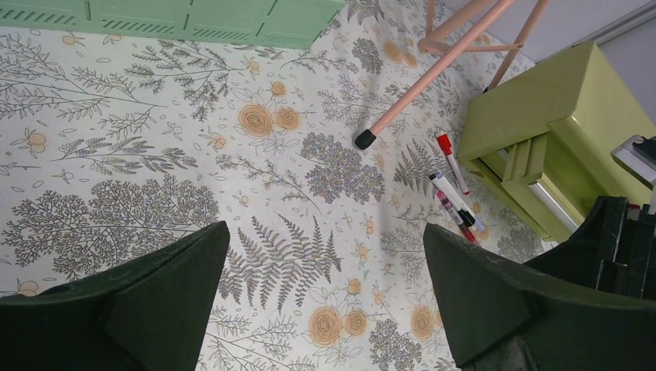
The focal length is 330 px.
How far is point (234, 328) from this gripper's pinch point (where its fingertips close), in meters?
0.21

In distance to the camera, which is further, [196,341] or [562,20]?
[562,20]

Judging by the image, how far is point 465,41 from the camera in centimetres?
38.3

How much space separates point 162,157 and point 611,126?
564mm

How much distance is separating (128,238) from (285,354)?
182 mm

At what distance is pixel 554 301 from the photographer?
6.5cm

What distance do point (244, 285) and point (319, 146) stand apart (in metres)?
0.19

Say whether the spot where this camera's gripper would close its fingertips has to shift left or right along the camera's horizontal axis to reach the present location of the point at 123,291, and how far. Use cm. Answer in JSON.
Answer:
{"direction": "left", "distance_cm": 4.5}

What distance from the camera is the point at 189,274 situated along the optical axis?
4.27 inches

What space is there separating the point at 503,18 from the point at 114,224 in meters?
0.81

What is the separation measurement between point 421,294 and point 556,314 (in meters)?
0.40

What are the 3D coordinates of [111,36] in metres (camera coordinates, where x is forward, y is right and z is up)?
(0.314, -0.208, 0.146)

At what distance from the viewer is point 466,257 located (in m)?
0.10

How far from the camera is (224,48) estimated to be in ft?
1.24

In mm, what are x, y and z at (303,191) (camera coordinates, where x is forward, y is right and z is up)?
(385, -30, -3)

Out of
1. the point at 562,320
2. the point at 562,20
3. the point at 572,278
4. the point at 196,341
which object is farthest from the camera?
the point at 562,20

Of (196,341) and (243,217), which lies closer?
(196,341)

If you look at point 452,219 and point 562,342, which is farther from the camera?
point 452,219

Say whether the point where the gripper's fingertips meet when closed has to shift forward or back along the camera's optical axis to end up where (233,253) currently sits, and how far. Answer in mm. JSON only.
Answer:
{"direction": "forward", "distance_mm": 175}

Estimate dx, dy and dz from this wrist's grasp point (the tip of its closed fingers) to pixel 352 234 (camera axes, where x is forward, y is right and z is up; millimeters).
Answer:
(257, 30, -37)

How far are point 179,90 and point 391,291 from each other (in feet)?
1.10

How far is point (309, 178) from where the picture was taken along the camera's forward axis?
1.292 ft

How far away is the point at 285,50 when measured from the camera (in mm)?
423

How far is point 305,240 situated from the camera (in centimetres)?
37.0

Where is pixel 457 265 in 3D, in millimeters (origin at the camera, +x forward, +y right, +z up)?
(111, 43, -26)

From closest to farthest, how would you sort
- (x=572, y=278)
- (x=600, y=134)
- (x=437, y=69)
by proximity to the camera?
(x=572, y=278), (x=437, y=69), (x=600, y=134)

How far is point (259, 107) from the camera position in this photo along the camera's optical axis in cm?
38.2
